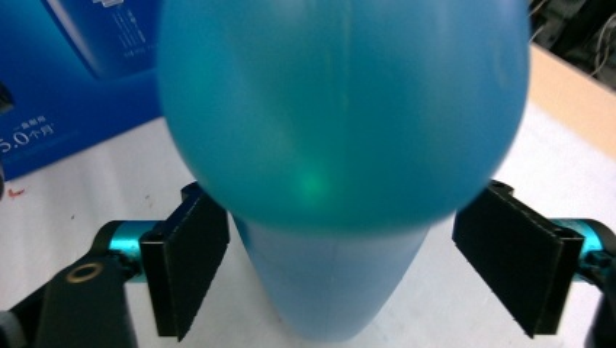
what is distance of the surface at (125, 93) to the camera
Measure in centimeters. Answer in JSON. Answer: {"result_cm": 21.8}
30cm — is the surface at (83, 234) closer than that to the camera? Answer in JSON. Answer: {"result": true}
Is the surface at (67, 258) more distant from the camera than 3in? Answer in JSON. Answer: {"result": true}
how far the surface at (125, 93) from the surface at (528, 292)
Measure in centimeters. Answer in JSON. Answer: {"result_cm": 24.4}
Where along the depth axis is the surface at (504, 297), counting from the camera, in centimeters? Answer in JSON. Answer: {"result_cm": 8.1}
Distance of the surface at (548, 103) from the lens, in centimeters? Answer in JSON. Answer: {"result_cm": 27.3}
